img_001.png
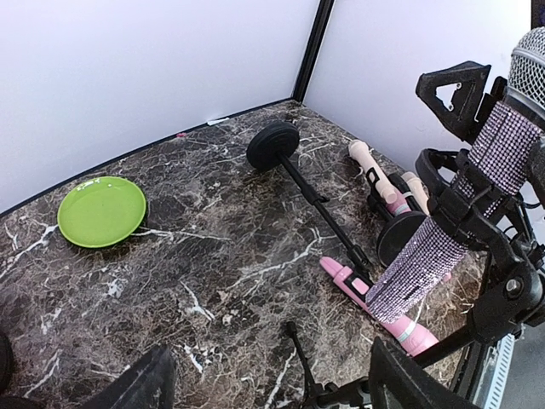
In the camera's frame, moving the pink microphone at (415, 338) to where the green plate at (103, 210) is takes 19 inches to the left, 7 inches up and 3 inches forward.
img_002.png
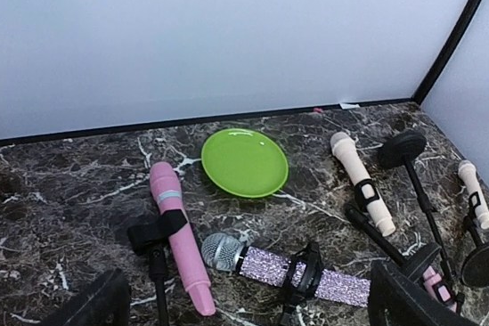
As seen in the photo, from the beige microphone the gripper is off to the left.
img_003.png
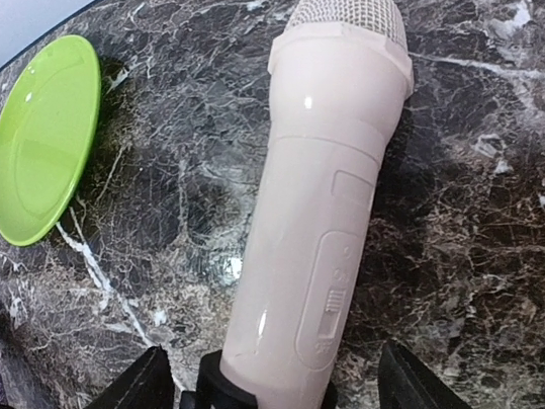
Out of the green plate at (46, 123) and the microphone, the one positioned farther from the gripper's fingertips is the green plate.
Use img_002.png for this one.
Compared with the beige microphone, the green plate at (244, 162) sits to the left in the photo.
